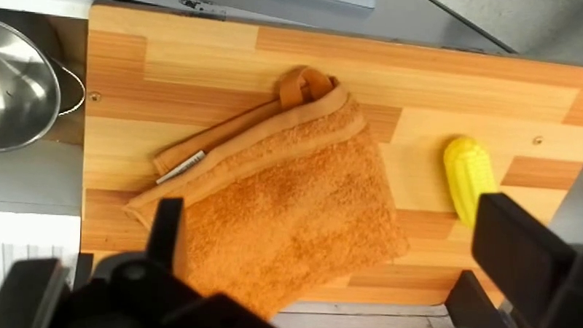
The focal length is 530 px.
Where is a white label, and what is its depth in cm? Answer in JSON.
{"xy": [181, 167], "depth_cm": 37.8}
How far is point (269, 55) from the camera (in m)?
0.35
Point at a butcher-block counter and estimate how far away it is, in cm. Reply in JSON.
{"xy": [215, 58], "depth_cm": 35.0}
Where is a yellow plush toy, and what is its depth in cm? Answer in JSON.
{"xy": [466, 174], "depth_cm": 40.7}
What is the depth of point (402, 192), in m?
0.44
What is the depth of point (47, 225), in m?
0.41
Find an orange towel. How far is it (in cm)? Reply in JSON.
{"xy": [288, 215], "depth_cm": 40.0}
